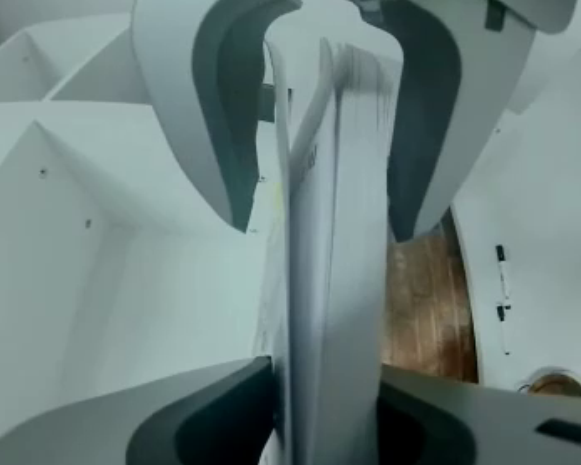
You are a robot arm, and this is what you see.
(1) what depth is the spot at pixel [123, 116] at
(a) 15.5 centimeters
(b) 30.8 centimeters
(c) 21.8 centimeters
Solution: (c) 21.8 centimeters
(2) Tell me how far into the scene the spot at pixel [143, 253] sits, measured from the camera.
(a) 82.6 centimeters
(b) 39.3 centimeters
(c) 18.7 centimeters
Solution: (b) 39.3 centimeters
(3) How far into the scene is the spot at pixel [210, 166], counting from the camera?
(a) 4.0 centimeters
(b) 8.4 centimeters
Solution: (b) 8.4 centimeters
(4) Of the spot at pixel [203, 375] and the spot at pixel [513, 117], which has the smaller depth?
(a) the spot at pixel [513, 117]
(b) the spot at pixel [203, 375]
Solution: (b) the spot at pixel [203, 375]
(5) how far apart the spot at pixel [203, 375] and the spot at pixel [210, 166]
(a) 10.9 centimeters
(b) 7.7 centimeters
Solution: (b) 7.7 centimeters
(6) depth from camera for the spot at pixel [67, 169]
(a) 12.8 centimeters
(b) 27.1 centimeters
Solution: (b) 27.1 centimeters
